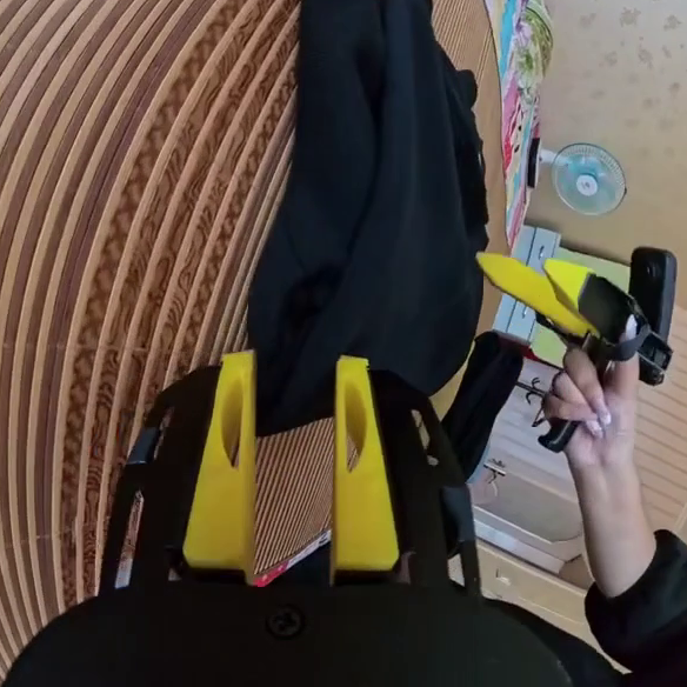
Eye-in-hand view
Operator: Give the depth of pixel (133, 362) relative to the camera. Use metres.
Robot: 0.125
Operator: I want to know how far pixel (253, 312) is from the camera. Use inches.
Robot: 6.9
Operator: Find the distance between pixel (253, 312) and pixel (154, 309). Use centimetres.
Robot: 5.8
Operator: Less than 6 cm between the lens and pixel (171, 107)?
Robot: no
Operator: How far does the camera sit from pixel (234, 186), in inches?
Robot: 5.6
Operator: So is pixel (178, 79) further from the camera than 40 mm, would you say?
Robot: yes
